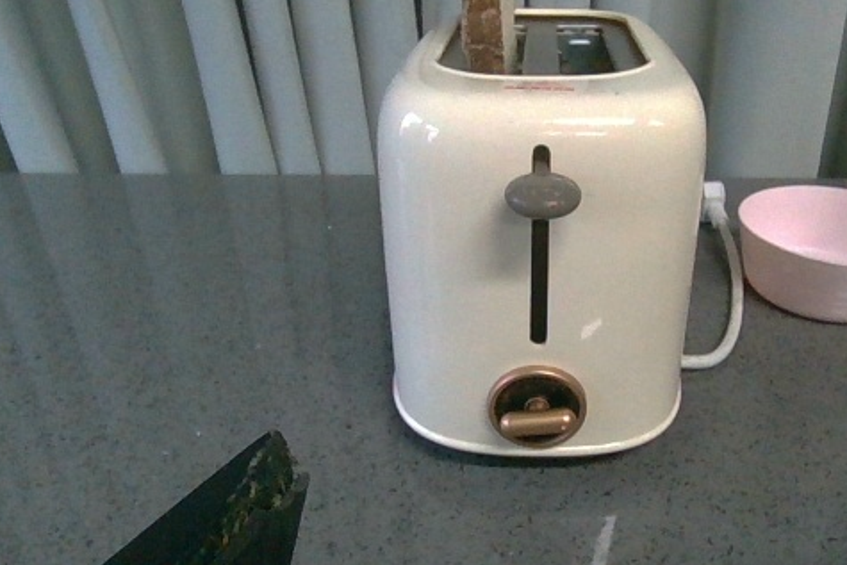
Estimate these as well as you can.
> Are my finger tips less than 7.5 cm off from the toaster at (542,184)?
No.
